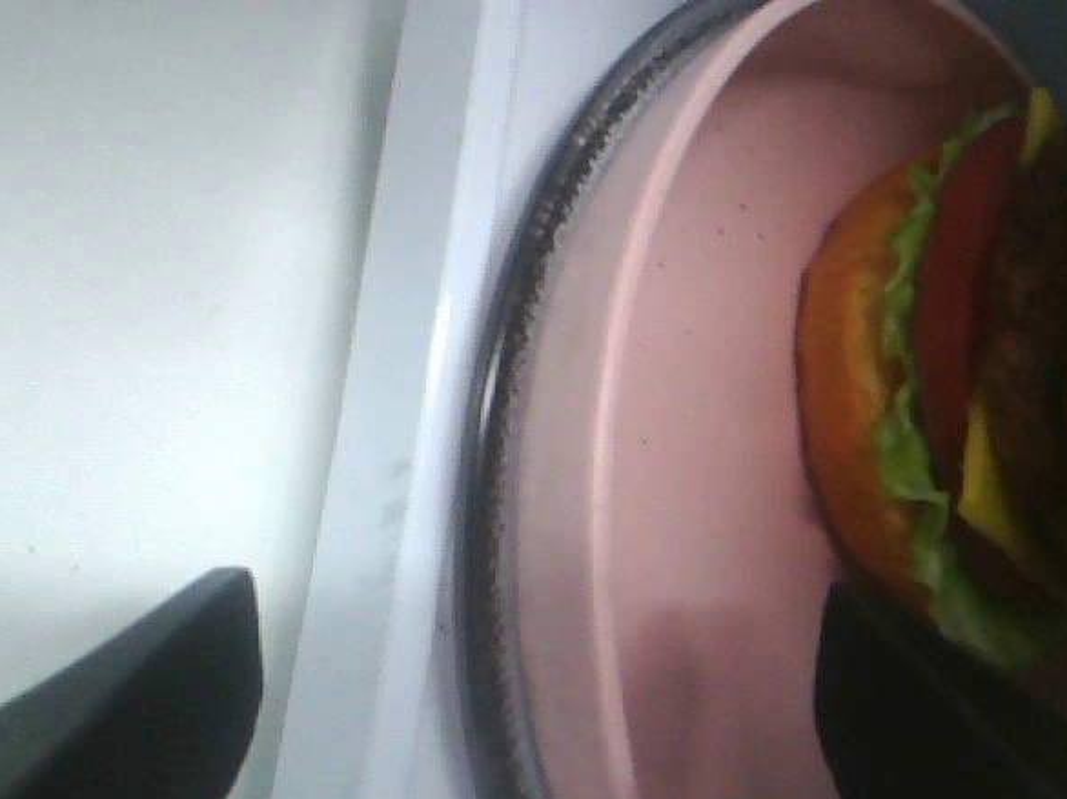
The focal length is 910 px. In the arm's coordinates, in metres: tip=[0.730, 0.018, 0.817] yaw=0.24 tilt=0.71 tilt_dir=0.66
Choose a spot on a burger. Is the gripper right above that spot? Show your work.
Burger: pixel (964, 319)
Spot straight below the gripper: (552, 639)
Gap right in the picture ≈ 0.082 m
Gap up in the picture ≈ 0.043 m
Picture right, in the arm's axes = (cos(yaw), sin(yaw)) = (cos(0.24), sin(0.24)) = (0.971, 0.238)
Picture up, in the arm's axes = (-sin(yaw), cos(yaw)) = (-0.238, 0.971)
Move = gap right * picture right + gap up * picture up = 0.082 * (0.971, 0.238) + 0.043 * (-0.238, 0.971) = (0.069, 0.061) m
Target = tip + move = (0.730, 0.018) + (0.069, 0.061) = (0.799, 0.079) m
Distance to move = sqrt(0.069^2 + 0.061^2) = 0.092 m
Lined up (within 0.02 m)? 0.092 >= 0.02, so no
